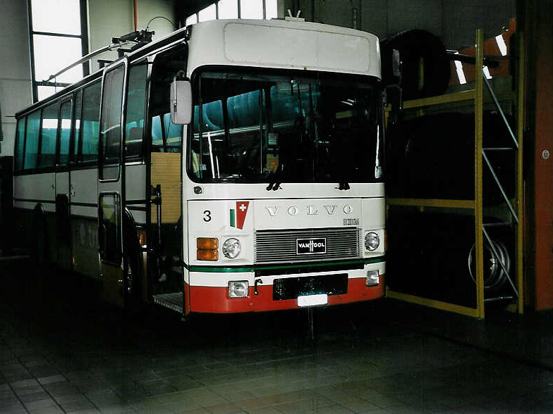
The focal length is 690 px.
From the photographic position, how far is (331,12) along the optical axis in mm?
13366

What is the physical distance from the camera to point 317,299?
6.71m

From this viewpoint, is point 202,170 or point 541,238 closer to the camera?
point 202,170

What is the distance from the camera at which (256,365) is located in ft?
20.7

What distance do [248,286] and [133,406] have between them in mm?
1680

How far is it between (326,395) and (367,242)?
2086 millimetres

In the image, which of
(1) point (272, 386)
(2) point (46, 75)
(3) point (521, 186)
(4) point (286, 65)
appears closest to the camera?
(1) point (272, 386)

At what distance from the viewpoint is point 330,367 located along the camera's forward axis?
6.20 meters

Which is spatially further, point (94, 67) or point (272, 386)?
point (94, 67)

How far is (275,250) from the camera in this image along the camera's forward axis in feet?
21.5

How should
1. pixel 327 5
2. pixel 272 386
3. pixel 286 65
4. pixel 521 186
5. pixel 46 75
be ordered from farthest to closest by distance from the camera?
pixel 46 75, pixel 327 5, pixel 521 186, pixel 286 65, pixel 272 386

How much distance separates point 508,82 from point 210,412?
19.0 ft

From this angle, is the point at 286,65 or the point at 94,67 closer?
the point at 286,65

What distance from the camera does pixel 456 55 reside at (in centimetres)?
1021

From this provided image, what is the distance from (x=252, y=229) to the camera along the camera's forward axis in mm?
6446

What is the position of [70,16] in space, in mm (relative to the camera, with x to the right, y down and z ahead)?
(-5872, -5430, 19581)

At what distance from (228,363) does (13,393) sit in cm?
187

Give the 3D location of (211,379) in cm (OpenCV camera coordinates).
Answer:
(-55, 147, 588)

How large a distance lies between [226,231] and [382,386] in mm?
1948

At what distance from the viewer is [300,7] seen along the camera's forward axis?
1312cm

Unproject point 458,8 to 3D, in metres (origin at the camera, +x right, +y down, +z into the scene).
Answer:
(4.42, -4.82, 16.93)

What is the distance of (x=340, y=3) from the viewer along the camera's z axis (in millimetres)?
13511

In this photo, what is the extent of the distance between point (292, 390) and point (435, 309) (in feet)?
12.4
